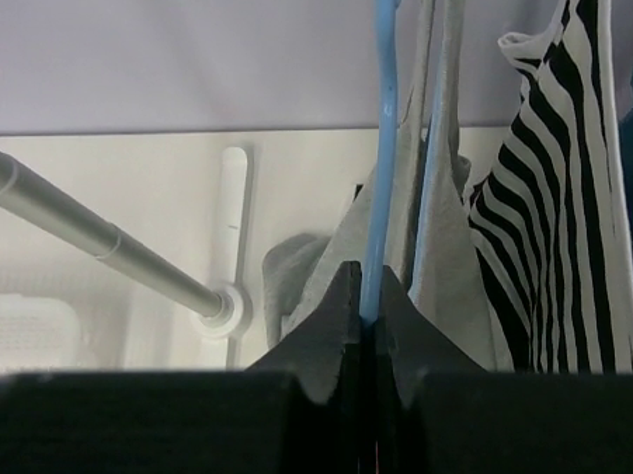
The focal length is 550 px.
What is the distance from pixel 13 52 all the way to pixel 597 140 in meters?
0.529

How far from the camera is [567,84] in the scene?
274 mm

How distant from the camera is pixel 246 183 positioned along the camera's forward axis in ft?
2.022

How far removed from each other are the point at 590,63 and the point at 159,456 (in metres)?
0.264

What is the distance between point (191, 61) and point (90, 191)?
0.230 m

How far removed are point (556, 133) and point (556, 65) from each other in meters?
0.044

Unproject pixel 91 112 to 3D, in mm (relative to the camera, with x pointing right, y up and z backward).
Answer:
(-254, 142, -644)

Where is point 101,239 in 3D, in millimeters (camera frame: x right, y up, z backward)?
(-123, -1, -330)

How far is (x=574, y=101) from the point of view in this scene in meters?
0.267

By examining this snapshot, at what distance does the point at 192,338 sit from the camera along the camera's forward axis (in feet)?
1.922

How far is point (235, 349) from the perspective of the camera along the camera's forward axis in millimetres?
569

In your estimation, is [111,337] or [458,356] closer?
[458,356]

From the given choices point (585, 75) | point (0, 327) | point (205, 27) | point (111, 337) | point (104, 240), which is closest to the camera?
point (585, 75)

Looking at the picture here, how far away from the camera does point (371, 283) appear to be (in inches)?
4.93

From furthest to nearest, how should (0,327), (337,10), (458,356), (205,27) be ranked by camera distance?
(0,327)
(205,27)
(337,10)
(458,356)

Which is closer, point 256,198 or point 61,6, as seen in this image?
point 61,6

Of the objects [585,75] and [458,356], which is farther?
[585,75]

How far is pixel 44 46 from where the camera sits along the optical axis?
524 millimetres

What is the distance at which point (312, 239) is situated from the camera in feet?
1.948

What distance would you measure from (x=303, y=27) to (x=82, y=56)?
0.727ft

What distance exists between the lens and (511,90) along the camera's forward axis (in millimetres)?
532

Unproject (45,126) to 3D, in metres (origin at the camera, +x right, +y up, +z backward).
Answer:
(-0.324, 0.133, -0.685)

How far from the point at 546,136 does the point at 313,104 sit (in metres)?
0.316
